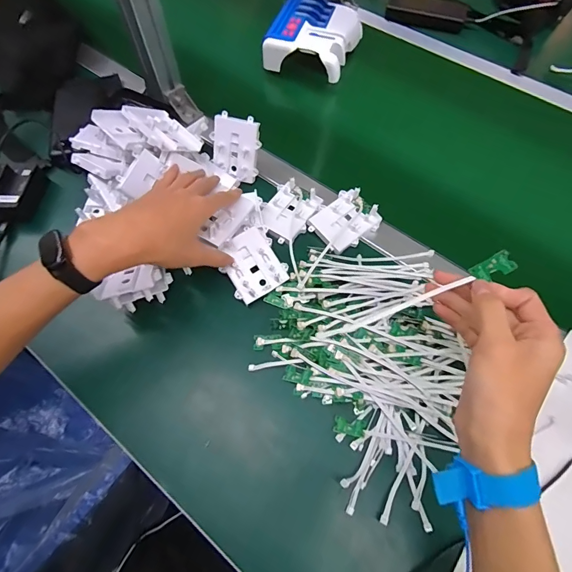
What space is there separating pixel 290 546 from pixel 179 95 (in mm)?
601

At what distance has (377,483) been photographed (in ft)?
1.18

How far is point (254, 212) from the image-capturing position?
47.4cm

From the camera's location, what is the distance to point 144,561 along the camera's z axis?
18.72 inches

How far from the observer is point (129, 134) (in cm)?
44.3

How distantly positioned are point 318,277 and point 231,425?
0.18 meters

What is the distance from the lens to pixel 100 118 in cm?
43.8

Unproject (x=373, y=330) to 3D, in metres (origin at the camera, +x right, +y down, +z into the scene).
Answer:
(0.098, 0.048, 0.410)

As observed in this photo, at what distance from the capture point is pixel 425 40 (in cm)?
71.1

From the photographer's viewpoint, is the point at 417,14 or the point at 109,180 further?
the point at 417,14

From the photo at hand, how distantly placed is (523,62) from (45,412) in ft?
3.77

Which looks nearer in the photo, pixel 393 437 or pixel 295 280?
pixel 393 437

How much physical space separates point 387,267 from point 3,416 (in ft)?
2.62

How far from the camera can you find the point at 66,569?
0.57m

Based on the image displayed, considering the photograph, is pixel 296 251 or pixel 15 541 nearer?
pixel 296 251

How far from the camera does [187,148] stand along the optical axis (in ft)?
1.53

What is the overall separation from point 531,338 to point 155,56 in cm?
55.9

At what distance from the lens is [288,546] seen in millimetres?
347

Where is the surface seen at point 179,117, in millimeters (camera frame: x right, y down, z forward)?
(-161, -259, 566)

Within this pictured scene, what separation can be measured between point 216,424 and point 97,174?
0.32 meters

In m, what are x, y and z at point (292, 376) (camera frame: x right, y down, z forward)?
(0.009, 0.094, 0.403)

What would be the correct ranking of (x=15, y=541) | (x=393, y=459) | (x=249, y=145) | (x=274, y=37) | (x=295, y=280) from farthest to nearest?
(x=15, y=541), (x=274, y=37), (x=249, y=145), (x=295, y=280), (x=393, y=459)

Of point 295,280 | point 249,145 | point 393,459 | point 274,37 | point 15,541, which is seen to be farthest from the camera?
point 15,541
